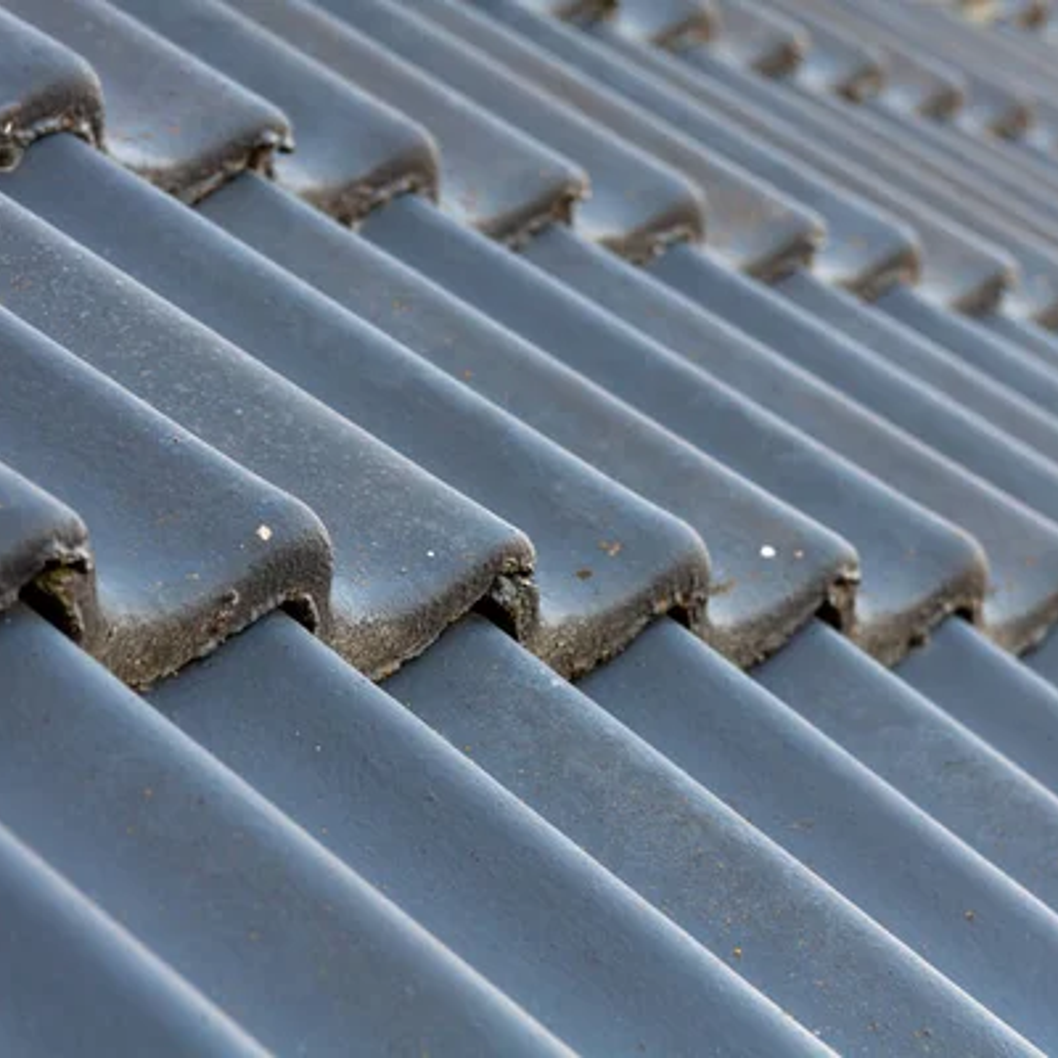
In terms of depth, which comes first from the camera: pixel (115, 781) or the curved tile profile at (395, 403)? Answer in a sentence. When pixel (115, 781) and the curved tile profile at (395, 403) are compared by distance to the camera, the closer is pixel (115, 781).
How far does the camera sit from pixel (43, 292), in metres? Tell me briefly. Looking through the camera, pixel (43, 292) is about 1.199m away.
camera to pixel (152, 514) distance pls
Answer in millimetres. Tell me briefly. The estimated depth of pixel (152, 514) from the camera is 1091mm.
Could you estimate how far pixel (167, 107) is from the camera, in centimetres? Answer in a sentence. Seen from the camera, pixel (167, 107) lies at a depth of 140.6cm.
